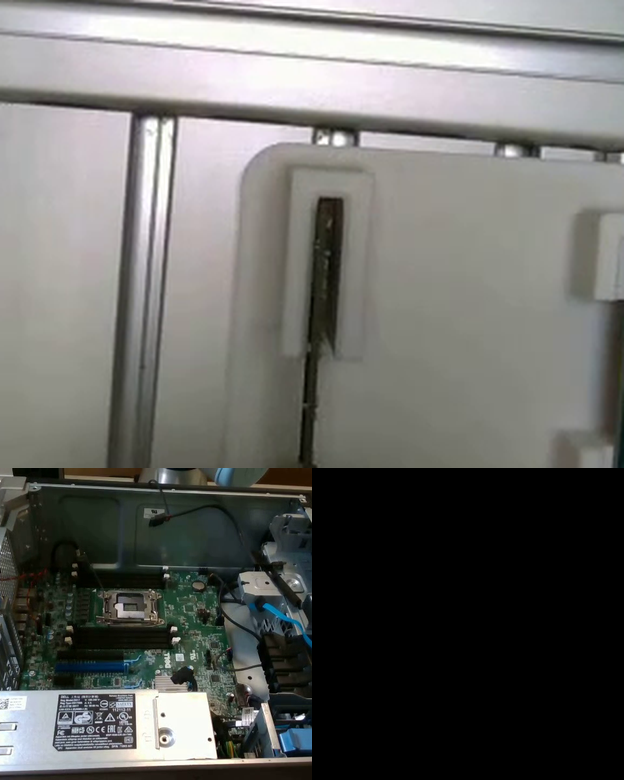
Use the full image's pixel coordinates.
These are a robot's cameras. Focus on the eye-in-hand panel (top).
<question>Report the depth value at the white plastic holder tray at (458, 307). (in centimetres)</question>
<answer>18.3 cm.</answer>
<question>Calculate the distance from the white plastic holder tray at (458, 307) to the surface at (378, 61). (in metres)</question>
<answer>They're about 0.055 m apart.</answer>
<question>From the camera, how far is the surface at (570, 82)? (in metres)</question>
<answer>The surface at (570, 82) sits about 0.187 m away.</answer>
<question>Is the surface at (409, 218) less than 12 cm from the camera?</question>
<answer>no</answer>
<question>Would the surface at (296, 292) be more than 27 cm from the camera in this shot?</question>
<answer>no</answer>
